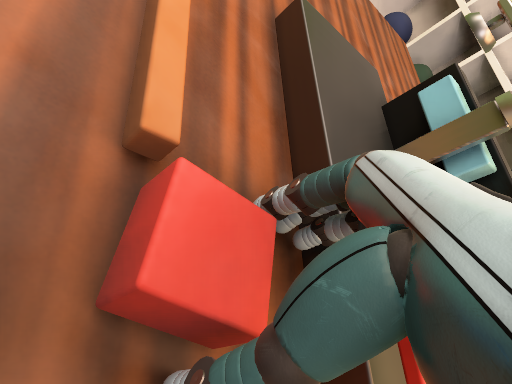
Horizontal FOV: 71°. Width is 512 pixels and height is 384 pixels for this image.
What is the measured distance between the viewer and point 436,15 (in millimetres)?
1847

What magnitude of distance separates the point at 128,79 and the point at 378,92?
0.796 ft

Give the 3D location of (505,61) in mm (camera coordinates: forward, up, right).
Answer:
(1395, 508, 972)

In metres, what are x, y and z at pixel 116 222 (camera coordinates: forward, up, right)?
(0.132, -0.011, -0.051)

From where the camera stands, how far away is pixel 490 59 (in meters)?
1.33

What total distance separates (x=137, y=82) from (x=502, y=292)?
0.488 feet

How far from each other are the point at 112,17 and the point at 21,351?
14.8cm

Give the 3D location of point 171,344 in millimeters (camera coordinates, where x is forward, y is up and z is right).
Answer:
(128, -54, -30)

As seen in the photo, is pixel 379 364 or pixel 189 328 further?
pixel 379 364

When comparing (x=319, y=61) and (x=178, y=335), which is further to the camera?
(x=319, y=61)

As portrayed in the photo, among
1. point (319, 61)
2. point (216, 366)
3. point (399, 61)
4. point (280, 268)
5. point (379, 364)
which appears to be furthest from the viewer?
point (399, 61)

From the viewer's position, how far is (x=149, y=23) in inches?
6.81

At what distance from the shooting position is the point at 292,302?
85 millimetres

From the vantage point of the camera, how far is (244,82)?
23.2 centimetres

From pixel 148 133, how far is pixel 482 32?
0.23 m

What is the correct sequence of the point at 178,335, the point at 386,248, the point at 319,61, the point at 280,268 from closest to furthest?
the point at 386,248, the point at 178,335, the point at 280,268, the point at 319,61

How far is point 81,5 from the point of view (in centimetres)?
16.1

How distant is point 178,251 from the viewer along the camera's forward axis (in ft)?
0.36

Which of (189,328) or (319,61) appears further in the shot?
(319,61)

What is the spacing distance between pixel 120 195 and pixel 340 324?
0.10 meters

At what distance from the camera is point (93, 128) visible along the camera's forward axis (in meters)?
0.14

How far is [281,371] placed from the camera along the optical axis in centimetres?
8.5
